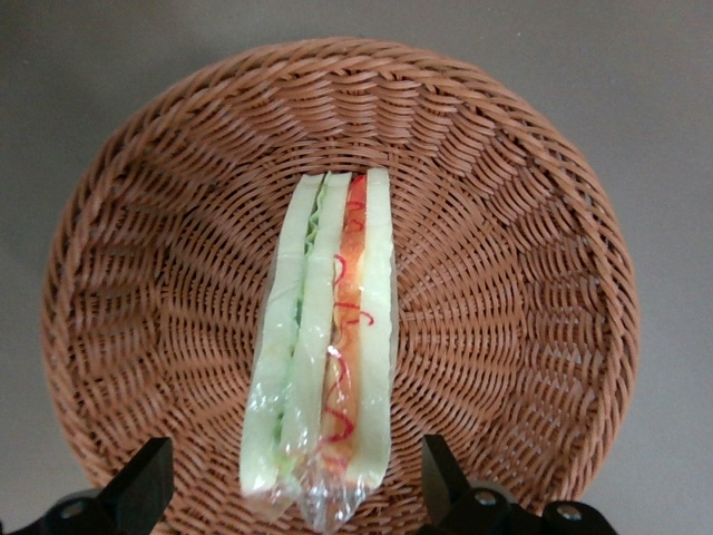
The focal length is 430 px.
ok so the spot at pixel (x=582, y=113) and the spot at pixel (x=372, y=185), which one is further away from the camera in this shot The spot at pixel (x=582, y=113).
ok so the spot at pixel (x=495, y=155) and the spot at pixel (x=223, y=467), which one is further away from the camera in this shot The spot at pixel (x=223, y=467).
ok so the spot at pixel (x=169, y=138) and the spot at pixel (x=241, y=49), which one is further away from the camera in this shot The spot at pixel (x=241, y=49).
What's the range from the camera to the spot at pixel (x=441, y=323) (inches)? Somewhere near 9.7 in.
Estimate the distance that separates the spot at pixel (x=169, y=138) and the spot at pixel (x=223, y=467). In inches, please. Approximately 7.1 in.
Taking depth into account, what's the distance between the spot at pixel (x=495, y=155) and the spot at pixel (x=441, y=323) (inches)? Looks like 3.7 in.
